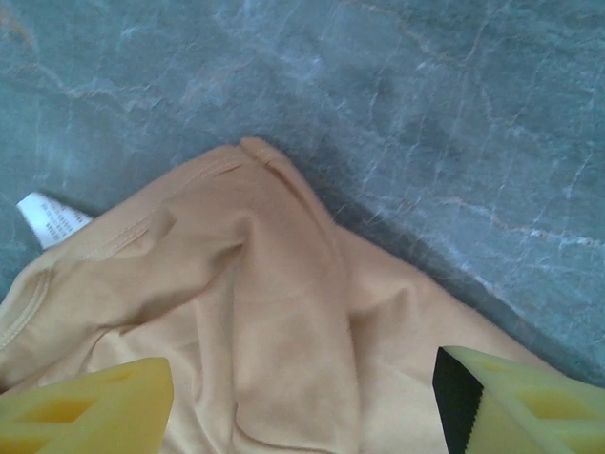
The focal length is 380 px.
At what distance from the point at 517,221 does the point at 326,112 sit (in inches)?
3.04

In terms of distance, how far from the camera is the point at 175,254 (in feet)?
0.466

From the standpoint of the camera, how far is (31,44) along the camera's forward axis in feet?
0.433

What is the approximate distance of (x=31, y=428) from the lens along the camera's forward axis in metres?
0.058

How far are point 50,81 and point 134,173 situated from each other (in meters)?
0.044

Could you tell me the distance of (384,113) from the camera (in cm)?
12.6

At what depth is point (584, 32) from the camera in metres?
0.113

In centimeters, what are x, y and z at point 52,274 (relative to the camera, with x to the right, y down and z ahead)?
(-10.3, 1.9, 15.2)

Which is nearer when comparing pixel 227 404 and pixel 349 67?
pixel 349 67

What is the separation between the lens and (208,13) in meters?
0.123

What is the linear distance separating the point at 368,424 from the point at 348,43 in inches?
5.58

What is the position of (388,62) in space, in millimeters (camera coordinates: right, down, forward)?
(28, -53, 121)

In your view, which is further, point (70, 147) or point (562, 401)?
point (70, 147)

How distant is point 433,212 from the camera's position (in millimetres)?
134

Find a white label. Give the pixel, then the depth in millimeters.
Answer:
(49, 219), 150 millimeters

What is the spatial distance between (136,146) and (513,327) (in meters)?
0.159

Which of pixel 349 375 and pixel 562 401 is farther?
pixel 349 375

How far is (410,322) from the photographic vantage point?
134mm
